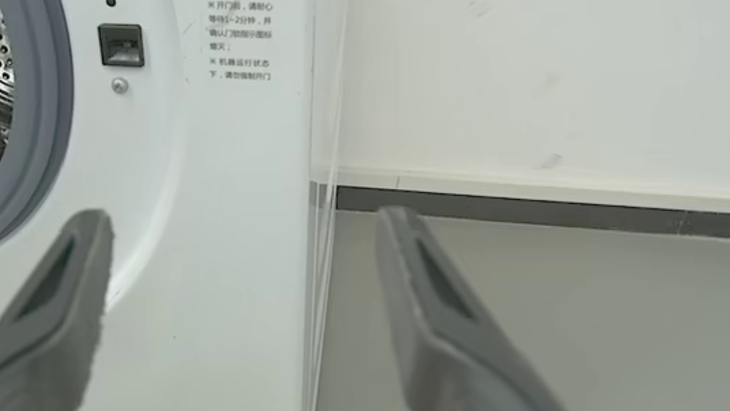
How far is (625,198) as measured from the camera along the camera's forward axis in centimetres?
102.2

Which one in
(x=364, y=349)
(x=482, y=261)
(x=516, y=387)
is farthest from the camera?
(x=482, y=261)

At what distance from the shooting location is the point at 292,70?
1.019 ft

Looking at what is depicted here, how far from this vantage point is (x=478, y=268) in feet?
3.175

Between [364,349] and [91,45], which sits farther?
[364,349]

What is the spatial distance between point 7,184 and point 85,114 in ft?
0.238

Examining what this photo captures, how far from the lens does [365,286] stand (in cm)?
91.7

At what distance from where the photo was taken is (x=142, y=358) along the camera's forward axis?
0.422m

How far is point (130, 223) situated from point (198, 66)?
0.407 ft

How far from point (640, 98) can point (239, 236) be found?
74.1 centimetres

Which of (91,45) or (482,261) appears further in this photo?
(482,261)

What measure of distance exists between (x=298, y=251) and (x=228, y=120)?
86mm

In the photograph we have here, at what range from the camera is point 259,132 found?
32.9 cm

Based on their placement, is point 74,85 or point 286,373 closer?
point 74,85

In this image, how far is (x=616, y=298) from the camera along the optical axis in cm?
93.8

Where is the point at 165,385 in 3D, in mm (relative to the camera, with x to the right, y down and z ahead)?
(-134, 122, 436)

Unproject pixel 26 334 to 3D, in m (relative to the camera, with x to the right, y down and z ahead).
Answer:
(-0.042, 0.016, 0.076)

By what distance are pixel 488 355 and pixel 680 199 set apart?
1019 mm

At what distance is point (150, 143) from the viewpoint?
352mm

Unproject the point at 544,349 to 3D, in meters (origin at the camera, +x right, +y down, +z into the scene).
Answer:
(0.208, 0.171, 0.852)

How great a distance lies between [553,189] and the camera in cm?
102.1

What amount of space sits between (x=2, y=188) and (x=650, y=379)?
0.733 metres

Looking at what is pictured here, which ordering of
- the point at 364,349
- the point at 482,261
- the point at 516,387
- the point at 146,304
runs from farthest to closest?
the point at 482,261 > the point at 364,349 > the point at 146,304 > the point at 516,387
